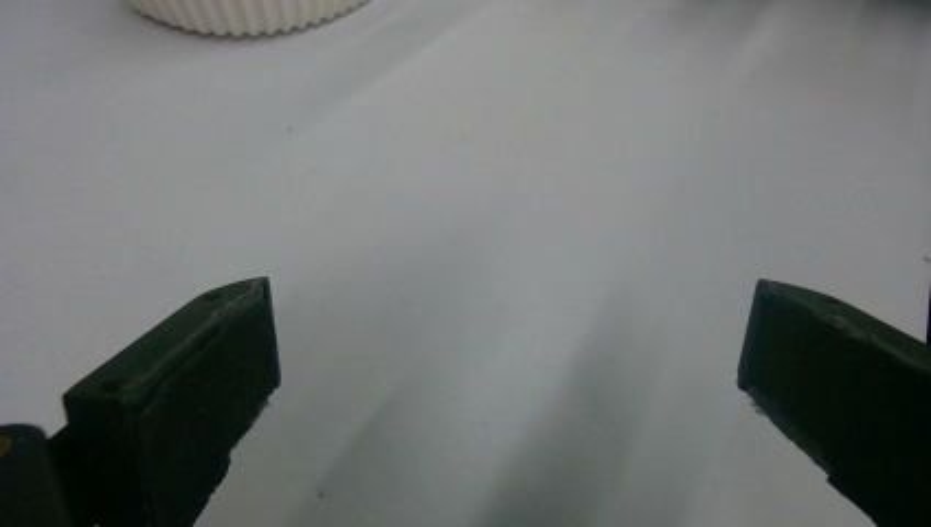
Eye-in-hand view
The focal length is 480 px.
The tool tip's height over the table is 0.03 m.
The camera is 0.13 m above the table.
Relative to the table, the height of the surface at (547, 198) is 0.00 m.
